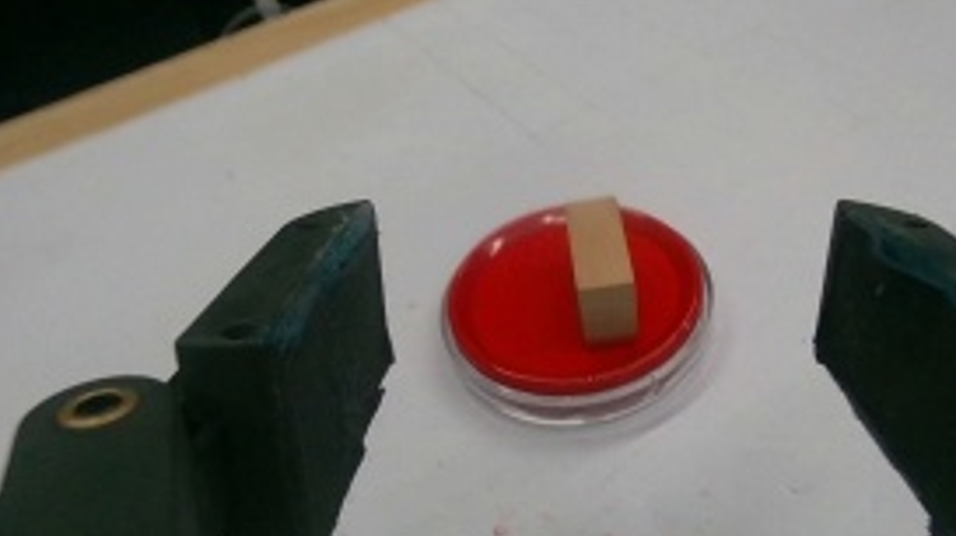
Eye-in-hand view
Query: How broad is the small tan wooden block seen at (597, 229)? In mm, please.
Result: 15 millimeters
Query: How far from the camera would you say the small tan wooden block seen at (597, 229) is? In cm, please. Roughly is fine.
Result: 21 centimeters
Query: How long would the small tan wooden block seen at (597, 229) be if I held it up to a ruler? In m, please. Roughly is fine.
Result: 0.04 meters
